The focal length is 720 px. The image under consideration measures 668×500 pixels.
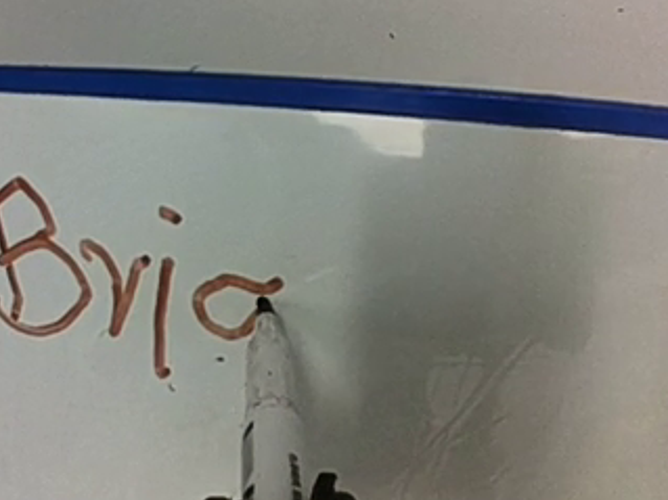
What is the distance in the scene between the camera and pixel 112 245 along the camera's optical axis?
6.10 inches

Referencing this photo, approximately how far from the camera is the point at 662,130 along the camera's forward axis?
0.411 ft

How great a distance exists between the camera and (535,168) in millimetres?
133

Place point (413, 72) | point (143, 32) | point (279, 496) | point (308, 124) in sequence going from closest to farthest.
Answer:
point (279, 496), point (308, 124), point (413, 72), point (143, 32)

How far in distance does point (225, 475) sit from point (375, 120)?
93mm

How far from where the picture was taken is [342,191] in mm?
142

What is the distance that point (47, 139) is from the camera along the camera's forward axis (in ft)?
0.485

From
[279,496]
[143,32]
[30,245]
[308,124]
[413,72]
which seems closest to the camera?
[279,496]

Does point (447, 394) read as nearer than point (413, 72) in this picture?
Yes

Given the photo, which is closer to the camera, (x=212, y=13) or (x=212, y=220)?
(x=212, y=220)

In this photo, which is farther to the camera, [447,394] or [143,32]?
[143,32]

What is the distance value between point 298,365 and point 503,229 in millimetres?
53

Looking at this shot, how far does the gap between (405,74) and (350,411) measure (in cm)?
31.5

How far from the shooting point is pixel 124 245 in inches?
6.08

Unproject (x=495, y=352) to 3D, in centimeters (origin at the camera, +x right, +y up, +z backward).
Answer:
(3.3, -2.2, -14.7)

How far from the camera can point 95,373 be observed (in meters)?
0.167

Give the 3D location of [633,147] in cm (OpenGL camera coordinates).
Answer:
(5.7, 1.8, -12.8)

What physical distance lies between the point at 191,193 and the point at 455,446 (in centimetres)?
8.0

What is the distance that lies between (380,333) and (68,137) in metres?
0.079

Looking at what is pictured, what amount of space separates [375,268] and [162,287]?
4.7 centimetres

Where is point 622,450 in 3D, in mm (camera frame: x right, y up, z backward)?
(64, -45, -148)

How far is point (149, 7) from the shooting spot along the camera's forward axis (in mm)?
497

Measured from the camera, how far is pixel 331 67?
44.2 cm
